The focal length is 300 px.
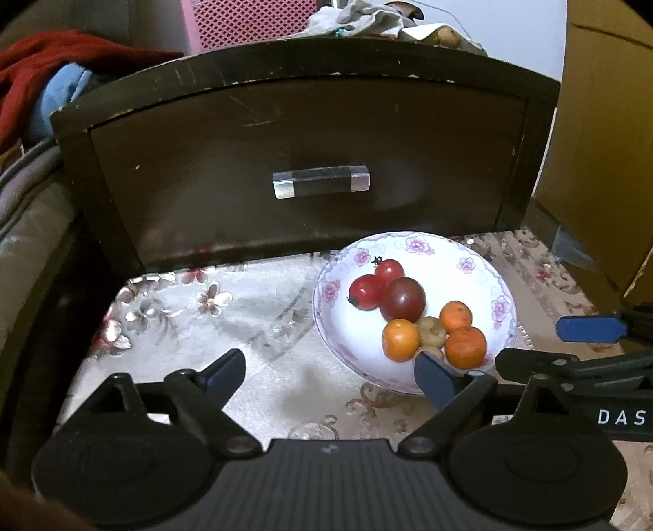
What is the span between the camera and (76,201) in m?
0.247

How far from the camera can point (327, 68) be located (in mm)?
207

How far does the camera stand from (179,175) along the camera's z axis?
0.257 metres

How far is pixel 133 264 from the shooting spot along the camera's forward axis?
31.9 centimetres

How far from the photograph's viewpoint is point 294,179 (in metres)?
0.265

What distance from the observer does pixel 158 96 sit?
19.7 cm

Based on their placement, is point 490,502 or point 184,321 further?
point 184,321

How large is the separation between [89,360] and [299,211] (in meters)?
0.273

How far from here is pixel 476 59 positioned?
202mm

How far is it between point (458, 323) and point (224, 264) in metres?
0.248

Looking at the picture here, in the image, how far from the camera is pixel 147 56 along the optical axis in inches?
10.98

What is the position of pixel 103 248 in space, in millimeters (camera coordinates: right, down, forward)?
(-273, -42, 294)

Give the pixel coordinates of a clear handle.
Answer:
(321, 182)

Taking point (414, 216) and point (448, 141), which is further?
point (414, 216)

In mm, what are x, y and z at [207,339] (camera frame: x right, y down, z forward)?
(-115, 52, 268)

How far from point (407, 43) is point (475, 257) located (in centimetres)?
21.6

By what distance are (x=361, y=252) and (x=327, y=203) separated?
6.1 centimetres

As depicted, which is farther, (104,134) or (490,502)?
(104,134)
